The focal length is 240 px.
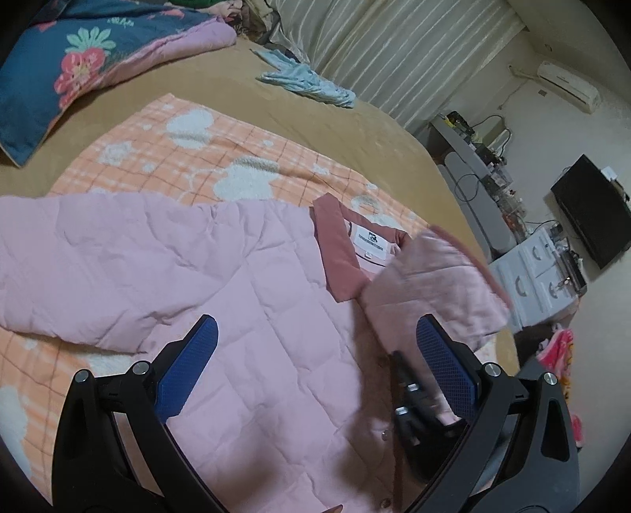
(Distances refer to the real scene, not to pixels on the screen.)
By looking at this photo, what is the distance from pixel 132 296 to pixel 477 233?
190.5 cm

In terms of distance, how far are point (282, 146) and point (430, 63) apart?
2.489 m

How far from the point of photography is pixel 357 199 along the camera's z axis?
1.673 feet

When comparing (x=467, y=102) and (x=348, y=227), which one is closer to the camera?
(x=348, y=227)

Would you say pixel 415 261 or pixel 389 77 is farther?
pixel 389 77

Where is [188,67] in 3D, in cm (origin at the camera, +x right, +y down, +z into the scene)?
(-40.1, -58.2, 52.7)

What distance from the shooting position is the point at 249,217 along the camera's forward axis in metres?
0.299

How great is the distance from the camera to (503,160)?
1.729m

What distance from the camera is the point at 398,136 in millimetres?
1171

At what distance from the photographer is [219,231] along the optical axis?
0.863 feet

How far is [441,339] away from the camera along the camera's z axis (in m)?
0.084

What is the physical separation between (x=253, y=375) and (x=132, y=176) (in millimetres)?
310

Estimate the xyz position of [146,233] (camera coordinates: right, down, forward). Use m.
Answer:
(-0.173, -0.018, 0.206)

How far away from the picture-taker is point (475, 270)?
0.211 metres

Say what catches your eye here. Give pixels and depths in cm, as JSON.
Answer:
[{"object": "white neck label", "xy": [371, 243], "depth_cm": 41.6}, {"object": "orange-and-white checked fleece blanket", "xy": [221, 158], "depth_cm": 37.2}, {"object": "dusty-rose collar", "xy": [339, 253], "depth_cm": 34.4}, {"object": "tan bed cover", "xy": [355, 130], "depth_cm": 81.3}]

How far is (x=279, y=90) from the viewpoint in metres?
0.698

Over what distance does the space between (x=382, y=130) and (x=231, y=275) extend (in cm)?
110.2

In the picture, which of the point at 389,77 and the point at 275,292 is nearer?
the point at 275,292
